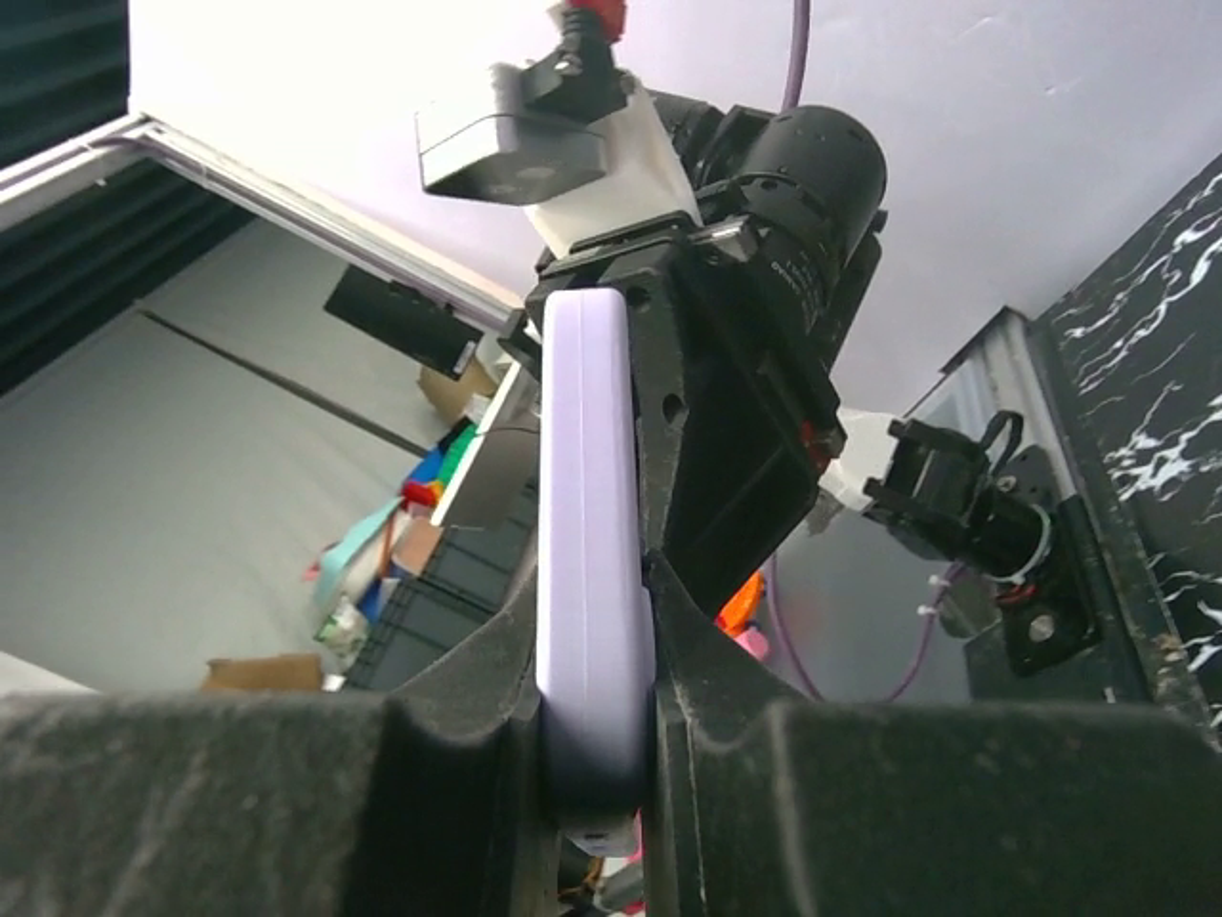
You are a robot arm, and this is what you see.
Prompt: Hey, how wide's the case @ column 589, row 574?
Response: It measures about 1.2 cm.

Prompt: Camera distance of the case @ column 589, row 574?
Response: That's 8.4 cm.

